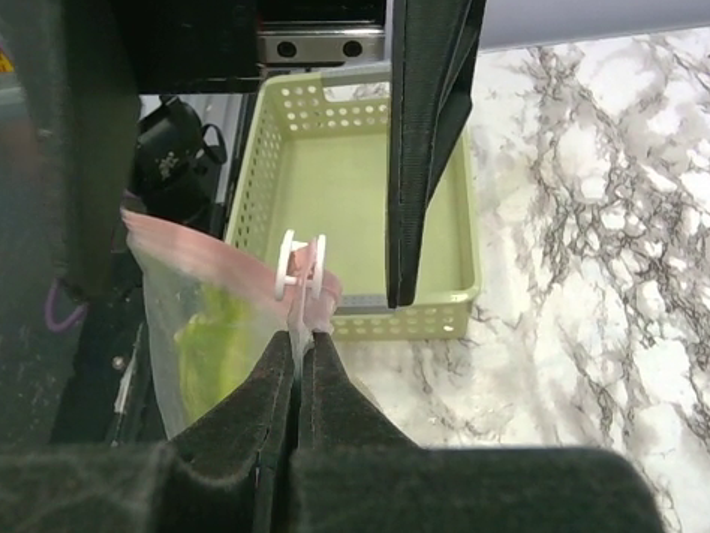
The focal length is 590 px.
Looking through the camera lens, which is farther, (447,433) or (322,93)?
(322,93)

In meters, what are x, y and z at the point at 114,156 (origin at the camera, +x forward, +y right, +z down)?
(0.148, -0.062, -0.028)

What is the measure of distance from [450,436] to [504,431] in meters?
0.041

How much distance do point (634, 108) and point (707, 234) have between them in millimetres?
182

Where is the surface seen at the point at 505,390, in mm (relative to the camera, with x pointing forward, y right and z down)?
(479, 121, 100)

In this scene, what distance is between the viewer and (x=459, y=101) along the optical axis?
0.573 ft

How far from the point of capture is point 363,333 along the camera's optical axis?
1.646ft

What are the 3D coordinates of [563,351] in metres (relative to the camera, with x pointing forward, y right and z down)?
(0.493, 0.172, 0.070)

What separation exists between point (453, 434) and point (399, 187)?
1.223 ft

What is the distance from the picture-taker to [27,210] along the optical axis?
68.2cm

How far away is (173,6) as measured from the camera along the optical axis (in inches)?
6.21

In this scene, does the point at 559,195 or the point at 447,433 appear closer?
the point at 447,433

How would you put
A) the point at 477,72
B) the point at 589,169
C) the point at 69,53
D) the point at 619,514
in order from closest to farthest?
the point at 619,514 < the point at 69,53 < the point at 589,169 < the point at 477,72

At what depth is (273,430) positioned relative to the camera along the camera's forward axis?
8.5 cm

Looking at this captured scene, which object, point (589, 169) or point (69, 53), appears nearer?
point (69, 53)

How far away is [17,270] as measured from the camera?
24.64 inches

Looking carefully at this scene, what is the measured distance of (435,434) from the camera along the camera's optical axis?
46.3 cm

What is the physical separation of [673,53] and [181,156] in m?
0.578

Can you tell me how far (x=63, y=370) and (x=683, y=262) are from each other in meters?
0.575

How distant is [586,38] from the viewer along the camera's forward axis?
74.6 centimetres

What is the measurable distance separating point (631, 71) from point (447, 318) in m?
0.426

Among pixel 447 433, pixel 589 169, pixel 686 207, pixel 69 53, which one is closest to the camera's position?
pixel 69 53

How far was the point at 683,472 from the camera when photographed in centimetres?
42.5
